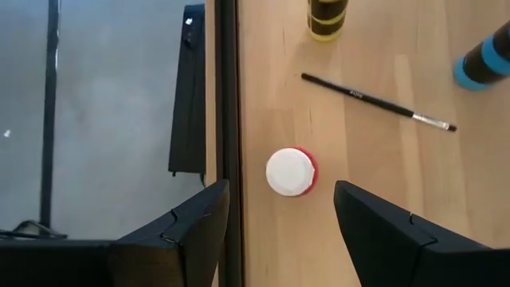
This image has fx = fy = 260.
Let me check the distance from the thin dark brush near (374, 101) to the white cap near (292, 171). Report lengths in m. Answer in a sentence.
Between the thin dark brush near (374, 101) and the white cap near (292, 171), the distance is 0.134 m.
Set the gripper width for the white cap near (292, 171): how wide is it (m)? Answer in a sentence.
The true width of the white cap near (292, 171) is 0.030 m.
Which is the more distant of the black frame rail near (227, 88) and the white cap near (292, 171)? Answer in a sentence.
Of the two, the black frame rail near (227, 88) and the white cap near (292, 171), the farther is the black frame rail.
Tell me how far into the scene the thin dark brush near (374, 101) sits, measured from the camera. Report lengths in m. Answer in a sentence.
As far as I can tell, the thin dark brush near (374, 101) is 0.231 m from the camera.
